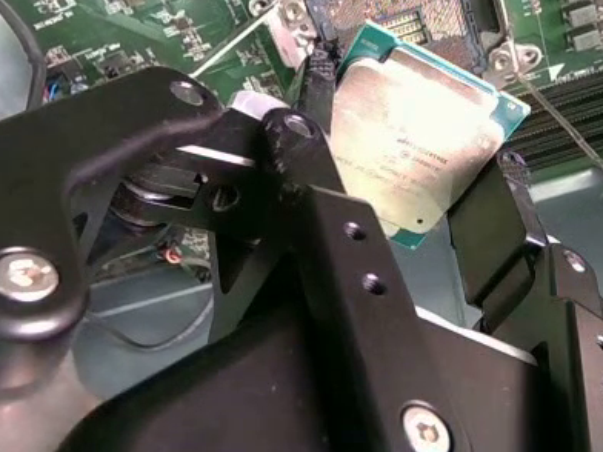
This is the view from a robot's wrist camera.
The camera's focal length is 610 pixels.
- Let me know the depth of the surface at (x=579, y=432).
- 3.0 inches or so.
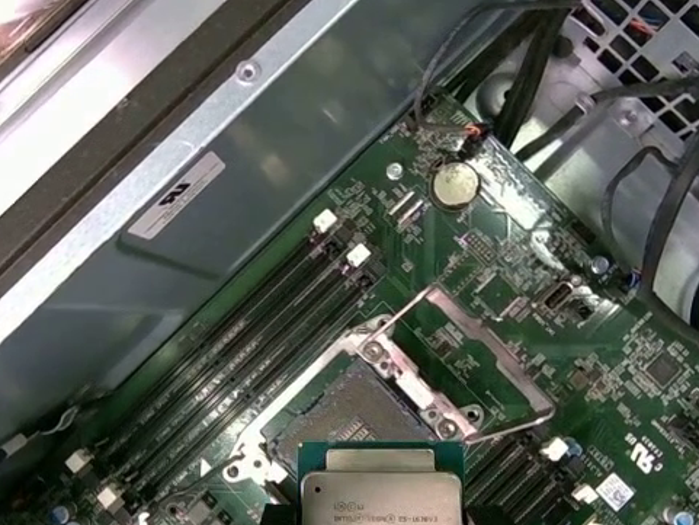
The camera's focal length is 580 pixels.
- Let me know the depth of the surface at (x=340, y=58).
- 6.1 inches or so.
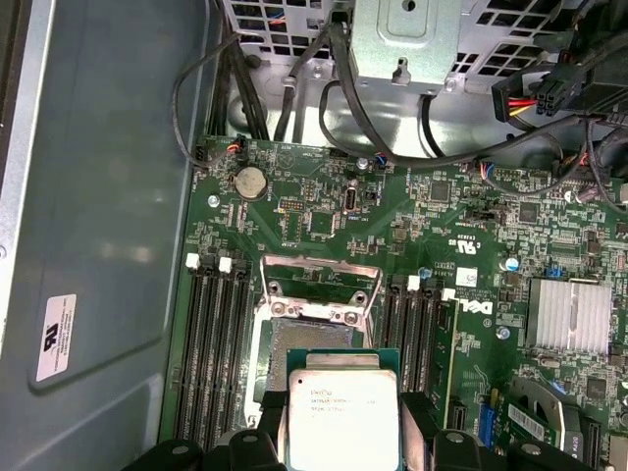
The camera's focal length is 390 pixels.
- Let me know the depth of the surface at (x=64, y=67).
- 5.0 inches or so.
